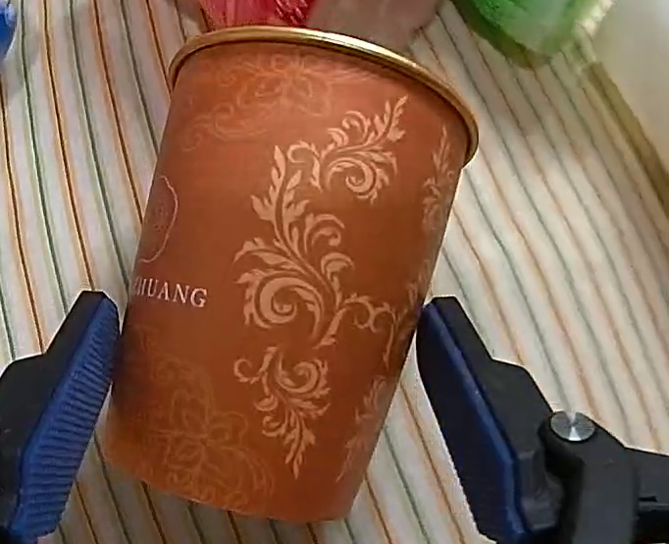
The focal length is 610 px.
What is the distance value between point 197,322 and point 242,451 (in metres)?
0.02

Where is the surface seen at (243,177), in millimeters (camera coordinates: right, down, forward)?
(-16, -16, 102)

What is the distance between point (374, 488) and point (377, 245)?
0.279ft

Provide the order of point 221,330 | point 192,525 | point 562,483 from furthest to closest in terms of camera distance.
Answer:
point 192,525, point 221,330, point 562,483

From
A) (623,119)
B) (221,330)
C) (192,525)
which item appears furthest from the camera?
(623,119)

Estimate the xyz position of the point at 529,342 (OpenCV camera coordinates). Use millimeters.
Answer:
(60, 23, 181)

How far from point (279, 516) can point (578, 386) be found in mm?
115

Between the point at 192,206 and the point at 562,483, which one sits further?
the point at 192,206

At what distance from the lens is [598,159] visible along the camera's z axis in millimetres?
206

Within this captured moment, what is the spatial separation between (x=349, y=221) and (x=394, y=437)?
8.5cm

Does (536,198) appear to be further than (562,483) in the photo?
Yes

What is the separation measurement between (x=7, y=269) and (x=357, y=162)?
0.11 meters

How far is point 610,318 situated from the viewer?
0.618ft

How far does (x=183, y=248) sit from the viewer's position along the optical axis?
104mm

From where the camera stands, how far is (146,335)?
0.349ft

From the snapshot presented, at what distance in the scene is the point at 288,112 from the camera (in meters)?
0.10

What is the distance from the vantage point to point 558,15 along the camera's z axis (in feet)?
0.57

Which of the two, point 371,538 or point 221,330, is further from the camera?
point 371,538

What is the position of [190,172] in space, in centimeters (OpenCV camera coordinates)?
(-2.6, -1.8, 10.7)

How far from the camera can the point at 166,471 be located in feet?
0.33

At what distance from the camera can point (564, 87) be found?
0.703 feet

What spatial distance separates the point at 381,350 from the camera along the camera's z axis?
0.11m

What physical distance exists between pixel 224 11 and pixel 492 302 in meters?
0.12
